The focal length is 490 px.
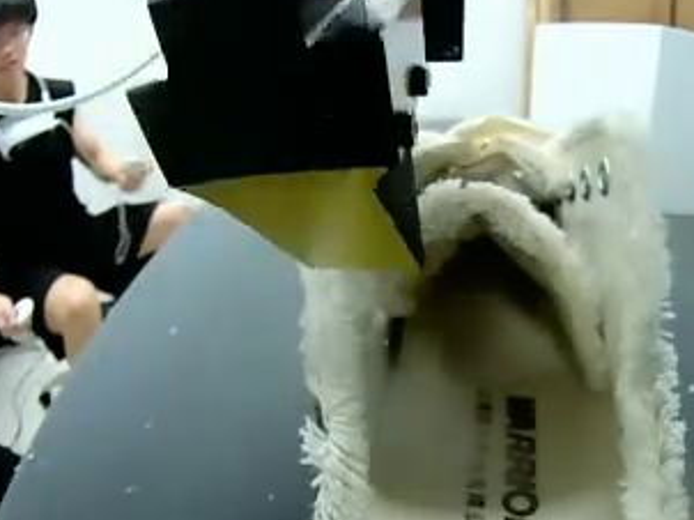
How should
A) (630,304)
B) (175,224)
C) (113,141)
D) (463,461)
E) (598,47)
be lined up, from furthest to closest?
(113,141), (175,224), (598,47), (463,461), (630,304)

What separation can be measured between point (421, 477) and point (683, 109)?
30.7 centimetres

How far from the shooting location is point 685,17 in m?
1.099

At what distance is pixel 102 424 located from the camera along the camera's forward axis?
188mm

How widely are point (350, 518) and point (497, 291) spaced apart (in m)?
0.101

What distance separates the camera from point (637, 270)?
0.087 metres

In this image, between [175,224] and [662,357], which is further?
[175,224]

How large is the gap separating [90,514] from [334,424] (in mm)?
122

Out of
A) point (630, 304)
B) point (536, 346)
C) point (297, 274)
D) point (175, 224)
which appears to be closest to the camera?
point (630, 304)

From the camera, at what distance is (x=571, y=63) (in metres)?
0.444

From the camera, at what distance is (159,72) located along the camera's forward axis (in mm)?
1523

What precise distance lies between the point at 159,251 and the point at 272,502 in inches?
10.24

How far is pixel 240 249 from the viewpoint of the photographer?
32.6 centimetres

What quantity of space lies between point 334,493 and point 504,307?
0.307ft

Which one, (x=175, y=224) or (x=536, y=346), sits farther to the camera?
(x=175, y=224)

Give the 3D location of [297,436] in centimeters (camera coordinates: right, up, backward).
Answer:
(-1.9, -6.0, -16.3)

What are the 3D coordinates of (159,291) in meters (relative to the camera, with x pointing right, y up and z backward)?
(-0.119, -0.013, -0.292)

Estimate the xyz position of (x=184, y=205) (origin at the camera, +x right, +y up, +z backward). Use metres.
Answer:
(-0.448, 0.160, -1.284)

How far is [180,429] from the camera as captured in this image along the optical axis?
17.7cm

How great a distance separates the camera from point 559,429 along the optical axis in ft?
0.377

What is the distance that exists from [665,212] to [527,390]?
264mm

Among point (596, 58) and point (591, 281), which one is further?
point (596, 58)

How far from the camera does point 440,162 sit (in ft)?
0.572
